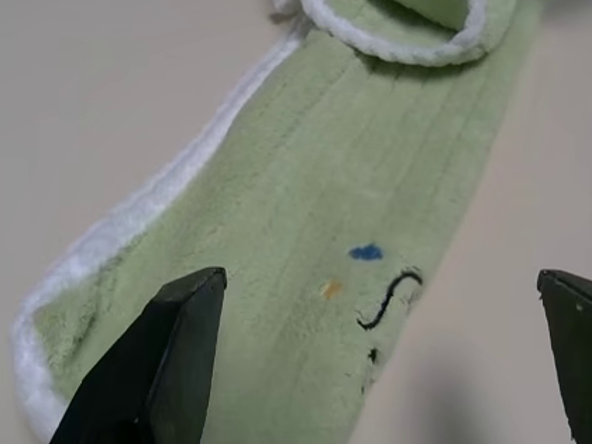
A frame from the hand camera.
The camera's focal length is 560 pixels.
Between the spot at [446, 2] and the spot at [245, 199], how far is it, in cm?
12.9
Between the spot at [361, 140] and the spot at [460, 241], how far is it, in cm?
5.8
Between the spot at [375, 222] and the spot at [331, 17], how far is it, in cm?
10.6
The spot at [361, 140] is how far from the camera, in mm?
229
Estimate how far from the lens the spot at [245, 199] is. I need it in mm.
202
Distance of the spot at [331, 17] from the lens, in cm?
24.9
